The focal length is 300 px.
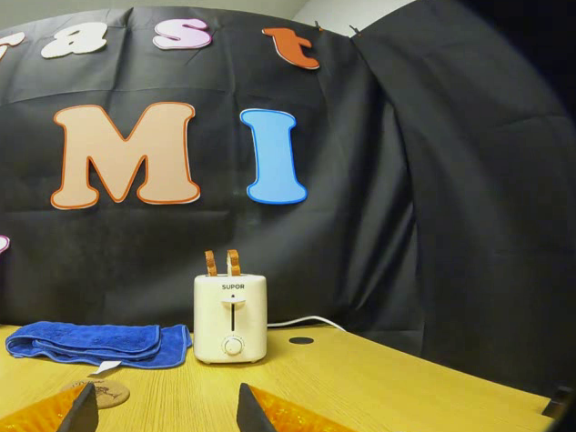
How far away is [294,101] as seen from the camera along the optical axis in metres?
0.666

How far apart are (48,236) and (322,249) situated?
1.880 feet

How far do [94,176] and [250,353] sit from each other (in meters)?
0.461

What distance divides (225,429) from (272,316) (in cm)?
39.2

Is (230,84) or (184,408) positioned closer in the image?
(184,408)

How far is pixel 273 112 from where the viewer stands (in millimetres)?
636

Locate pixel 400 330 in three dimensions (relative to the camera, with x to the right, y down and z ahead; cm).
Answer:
(30.7, 29.1, 64.2)

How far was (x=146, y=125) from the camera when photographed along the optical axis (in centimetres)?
52.2

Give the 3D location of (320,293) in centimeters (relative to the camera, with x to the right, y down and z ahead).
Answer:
(7.8, 18.2, 61.0)

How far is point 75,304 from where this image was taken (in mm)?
434

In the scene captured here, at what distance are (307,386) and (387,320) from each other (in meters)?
0.430

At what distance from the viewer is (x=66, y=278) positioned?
43.3cm

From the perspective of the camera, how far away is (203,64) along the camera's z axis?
60.9cm

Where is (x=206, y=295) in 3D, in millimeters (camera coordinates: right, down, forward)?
(-105, 118, 357)

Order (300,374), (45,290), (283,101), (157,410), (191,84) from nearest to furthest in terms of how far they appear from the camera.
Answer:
1. (157,410)
2. (300,374)
3. (45,290)
4. (191,84)
5. (283,101)

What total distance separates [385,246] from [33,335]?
0.728 metres

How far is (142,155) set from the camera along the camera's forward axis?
50.8 cm

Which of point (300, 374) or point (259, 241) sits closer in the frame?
point (300, 374)

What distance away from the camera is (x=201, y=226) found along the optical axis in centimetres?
54.3

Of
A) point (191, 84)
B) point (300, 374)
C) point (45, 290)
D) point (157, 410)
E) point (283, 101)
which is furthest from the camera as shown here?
point (283, 101)

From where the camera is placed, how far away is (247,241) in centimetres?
57.5

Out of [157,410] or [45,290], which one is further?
[45,290]

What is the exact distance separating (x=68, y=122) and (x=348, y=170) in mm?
625
